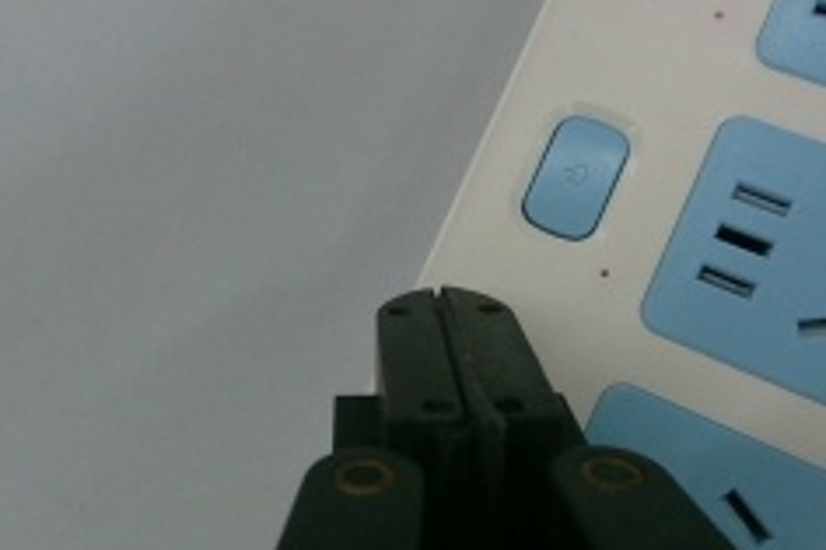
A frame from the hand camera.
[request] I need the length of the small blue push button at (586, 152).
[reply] approximately 1.8 cm
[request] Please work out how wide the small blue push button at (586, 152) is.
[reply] approximately 1.1 cm
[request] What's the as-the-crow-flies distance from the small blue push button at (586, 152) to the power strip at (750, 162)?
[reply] approximately 2.3 cm
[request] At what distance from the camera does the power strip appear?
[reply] approximately 10.9 cm
